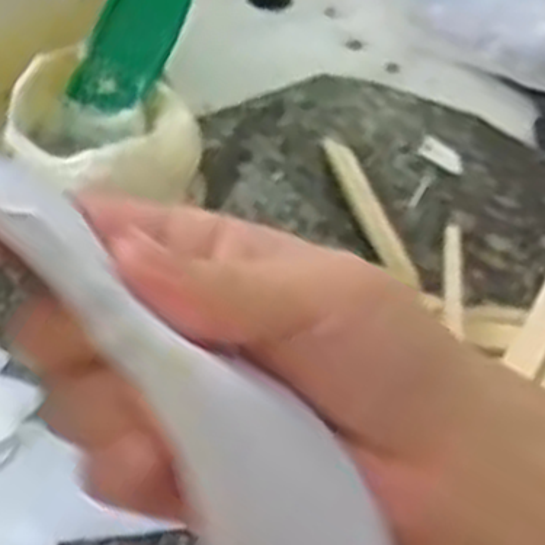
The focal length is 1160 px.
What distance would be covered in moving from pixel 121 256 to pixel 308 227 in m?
0.267

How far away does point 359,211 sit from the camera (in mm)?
495

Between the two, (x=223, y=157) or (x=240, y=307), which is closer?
(x=240, y=307)

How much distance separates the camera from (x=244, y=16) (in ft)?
2.104

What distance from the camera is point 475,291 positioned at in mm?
478

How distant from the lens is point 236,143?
0.528m

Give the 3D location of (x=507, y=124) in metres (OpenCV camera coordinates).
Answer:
(0.116, -0.074, 0.591)

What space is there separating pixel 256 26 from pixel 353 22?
54 mm

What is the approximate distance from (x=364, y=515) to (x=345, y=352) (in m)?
0.033

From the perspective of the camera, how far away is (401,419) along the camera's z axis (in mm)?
258

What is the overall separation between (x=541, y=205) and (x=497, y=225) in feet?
0.085

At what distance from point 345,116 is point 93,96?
0.137 metres

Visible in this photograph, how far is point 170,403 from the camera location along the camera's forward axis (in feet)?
0.715

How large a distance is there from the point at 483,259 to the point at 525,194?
1.86 inches

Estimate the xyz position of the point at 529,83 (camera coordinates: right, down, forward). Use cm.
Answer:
(12.3, -9.1, 57.1)

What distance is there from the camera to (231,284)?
243 millimetres

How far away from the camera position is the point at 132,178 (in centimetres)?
42.8

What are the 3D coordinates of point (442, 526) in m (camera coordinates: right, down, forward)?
(0.036, 0.054, 0.268)

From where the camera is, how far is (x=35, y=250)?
0.687 ft
